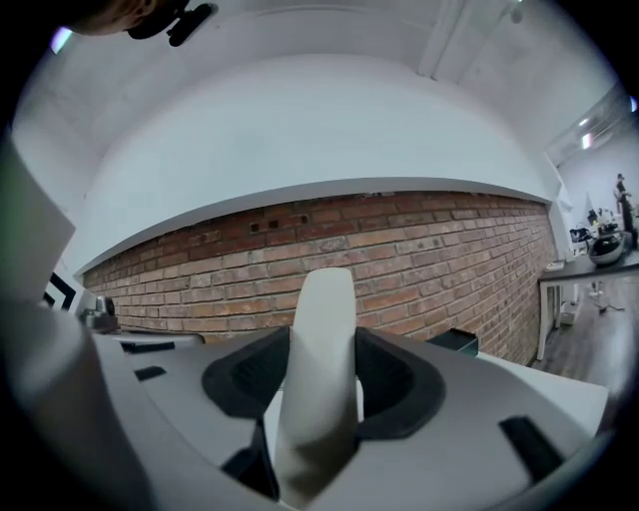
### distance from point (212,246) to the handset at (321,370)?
approximately 25.9 inches

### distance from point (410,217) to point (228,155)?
approximately 30.9 inches

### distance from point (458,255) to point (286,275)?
approximately 29.8 inches

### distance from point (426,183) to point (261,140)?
approximately 26.4 inches

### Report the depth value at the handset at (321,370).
approximately 3.2 inches

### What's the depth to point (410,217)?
approximately 22.7 inches

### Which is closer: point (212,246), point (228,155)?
point (228,155)

